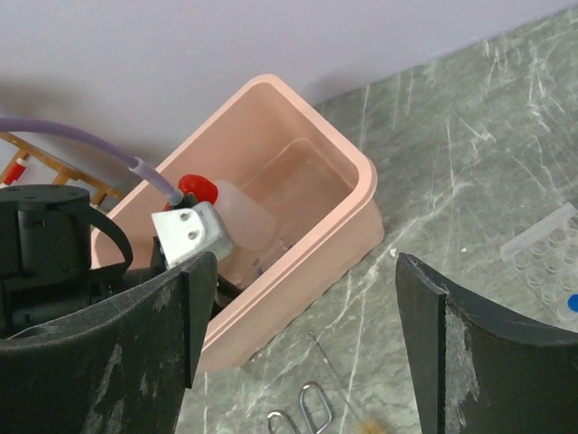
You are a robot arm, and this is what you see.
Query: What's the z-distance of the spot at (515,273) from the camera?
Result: The camera is 36.9cm from the spot at (515,273).
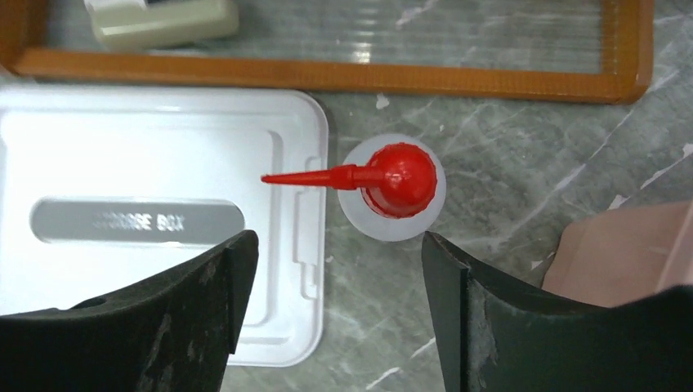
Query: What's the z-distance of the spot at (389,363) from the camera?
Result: The camera is 28.0cm from the spot at (389,363).
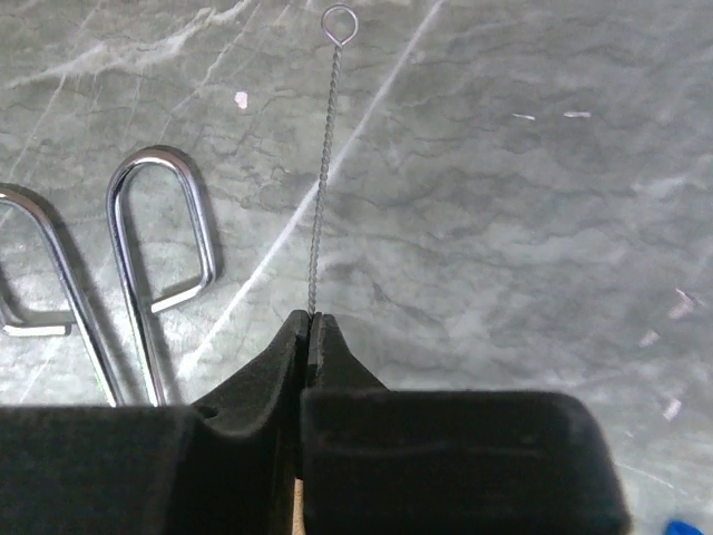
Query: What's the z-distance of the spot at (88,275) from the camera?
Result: The camera is 15.3cm from the spot at (88,275).
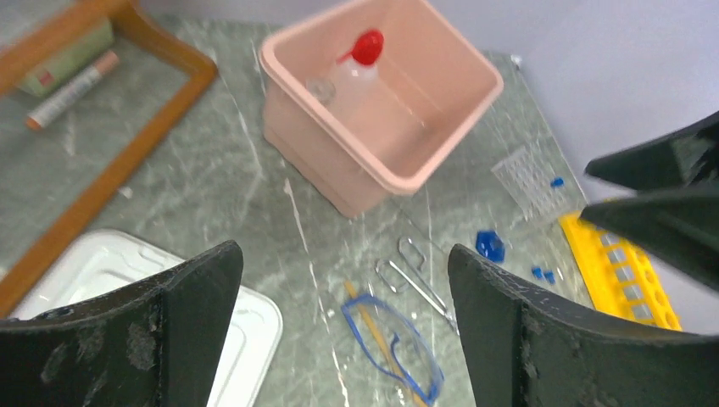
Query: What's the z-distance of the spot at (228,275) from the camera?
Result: The camera is 13.2cm from the spot at (228,275).
